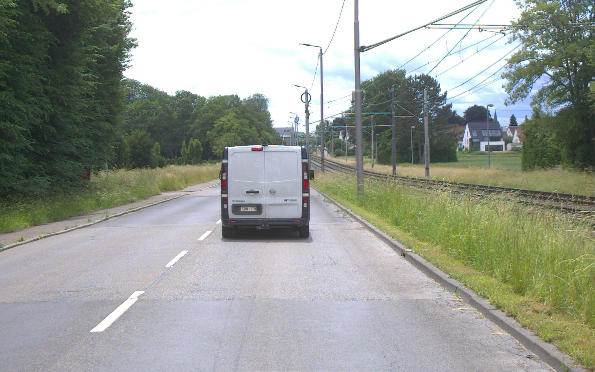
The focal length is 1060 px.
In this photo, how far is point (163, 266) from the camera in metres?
15.4

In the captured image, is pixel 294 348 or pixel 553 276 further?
pixel 553 276

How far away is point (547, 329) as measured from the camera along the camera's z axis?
352 inches

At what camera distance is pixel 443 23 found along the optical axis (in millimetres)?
36270

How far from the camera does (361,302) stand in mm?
11783

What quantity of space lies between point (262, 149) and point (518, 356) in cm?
1291

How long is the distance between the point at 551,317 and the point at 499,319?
84 cm

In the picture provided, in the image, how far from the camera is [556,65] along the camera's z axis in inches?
2954

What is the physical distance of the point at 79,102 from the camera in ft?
136

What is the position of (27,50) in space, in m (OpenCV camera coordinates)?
(-8.95, -4.35, 35.39)

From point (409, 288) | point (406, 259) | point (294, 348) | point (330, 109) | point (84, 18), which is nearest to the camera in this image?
point (294, 348)

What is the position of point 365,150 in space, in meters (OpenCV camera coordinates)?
(2.35, -1.07, 35.78)

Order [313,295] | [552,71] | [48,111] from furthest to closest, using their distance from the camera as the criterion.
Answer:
[552,71]
[48,111]
[313,295]

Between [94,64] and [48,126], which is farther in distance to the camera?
[94,64]

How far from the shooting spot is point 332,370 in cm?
789

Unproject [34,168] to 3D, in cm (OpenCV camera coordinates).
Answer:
(-954, -51, 3876)

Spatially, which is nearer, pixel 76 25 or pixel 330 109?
pixel 76 25

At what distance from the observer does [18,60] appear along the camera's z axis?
3177 cm

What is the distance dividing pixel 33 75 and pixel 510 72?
4992 cm

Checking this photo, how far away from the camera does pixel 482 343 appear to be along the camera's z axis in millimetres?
9125

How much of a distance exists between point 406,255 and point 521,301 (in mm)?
7189

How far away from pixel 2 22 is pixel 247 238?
37.4 ft

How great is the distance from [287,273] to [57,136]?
26601mm
